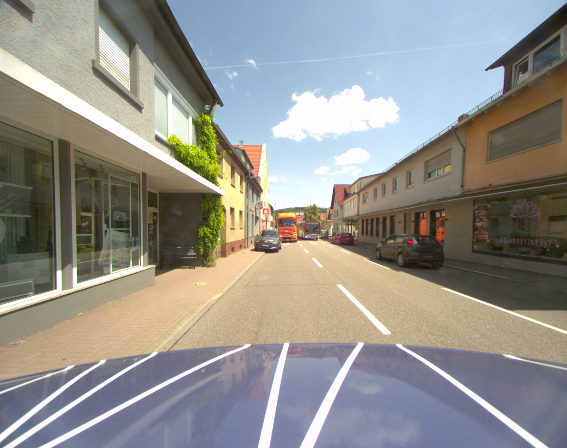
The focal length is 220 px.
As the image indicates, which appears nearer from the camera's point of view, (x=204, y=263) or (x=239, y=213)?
(x=204, y=263)

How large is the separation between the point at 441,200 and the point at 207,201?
1256cm

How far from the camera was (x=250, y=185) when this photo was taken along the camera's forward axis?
1991 centimetres

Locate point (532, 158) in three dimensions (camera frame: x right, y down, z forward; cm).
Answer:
(885, -231, 775)

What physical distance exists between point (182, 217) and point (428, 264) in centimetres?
975

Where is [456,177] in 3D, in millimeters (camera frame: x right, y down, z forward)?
(8931, -2384, 11277)

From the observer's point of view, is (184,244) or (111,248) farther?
(184,244)

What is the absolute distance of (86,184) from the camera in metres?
5.32

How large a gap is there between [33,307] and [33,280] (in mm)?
447

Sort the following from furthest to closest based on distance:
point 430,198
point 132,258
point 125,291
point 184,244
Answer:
point 430,198, point 184,244, point 132,258, point 125,291

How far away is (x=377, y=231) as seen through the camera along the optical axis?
76.2 ft

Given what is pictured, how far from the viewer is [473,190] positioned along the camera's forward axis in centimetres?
1012

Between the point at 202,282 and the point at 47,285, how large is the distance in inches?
153

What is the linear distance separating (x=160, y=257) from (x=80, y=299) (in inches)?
183

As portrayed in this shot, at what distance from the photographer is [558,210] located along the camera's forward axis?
329 inches

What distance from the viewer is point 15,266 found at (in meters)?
3.64

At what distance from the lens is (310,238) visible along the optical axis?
32742 millimetres

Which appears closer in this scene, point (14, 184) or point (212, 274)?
point (14, 184)

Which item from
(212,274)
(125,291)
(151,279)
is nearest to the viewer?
(125,291)

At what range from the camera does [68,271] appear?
3.70m

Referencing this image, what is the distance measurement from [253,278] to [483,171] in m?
11.0

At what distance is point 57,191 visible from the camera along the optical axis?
3.54 m

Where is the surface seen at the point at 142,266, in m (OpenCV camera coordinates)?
(-3.56, 1.08, 5.59)
